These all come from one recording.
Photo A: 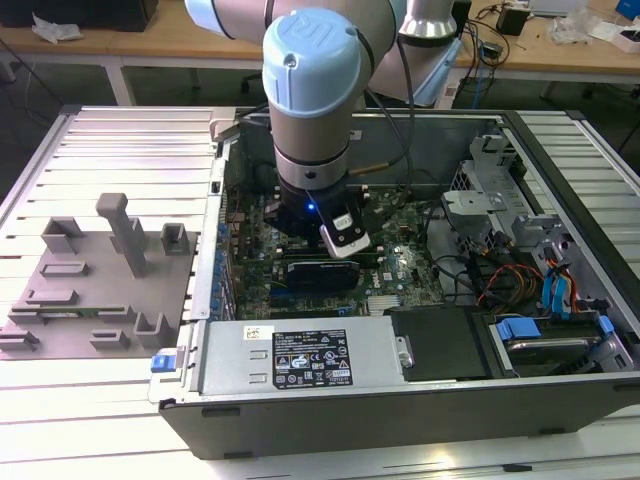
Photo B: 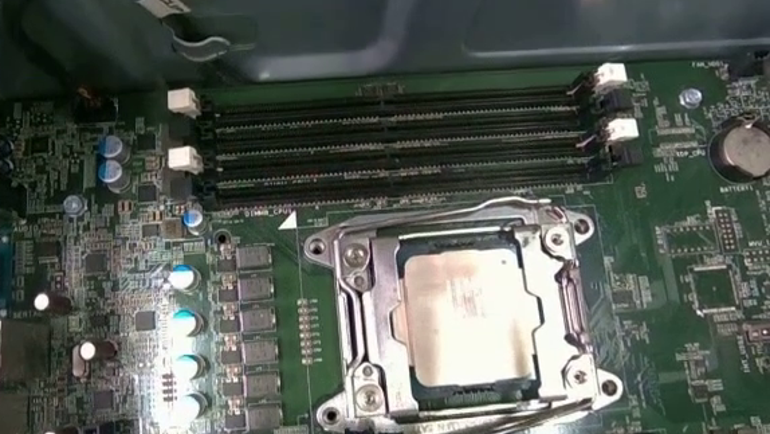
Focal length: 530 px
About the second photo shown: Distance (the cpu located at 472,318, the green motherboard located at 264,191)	0.083 meters
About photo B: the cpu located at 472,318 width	0.046 meters
